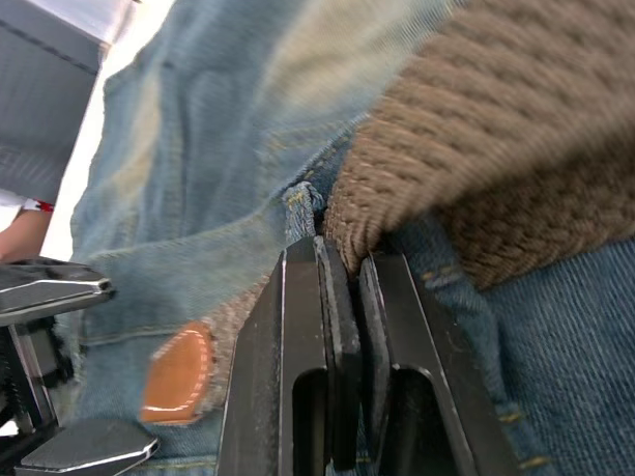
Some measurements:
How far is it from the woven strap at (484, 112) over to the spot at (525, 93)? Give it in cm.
~0.7 cm
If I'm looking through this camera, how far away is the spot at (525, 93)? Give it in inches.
~2.5 in
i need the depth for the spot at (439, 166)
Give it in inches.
~2.7 in
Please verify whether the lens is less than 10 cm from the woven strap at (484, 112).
Yes
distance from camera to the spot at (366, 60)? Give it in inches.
~5.4 in
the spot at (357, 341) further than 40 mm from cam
Yes
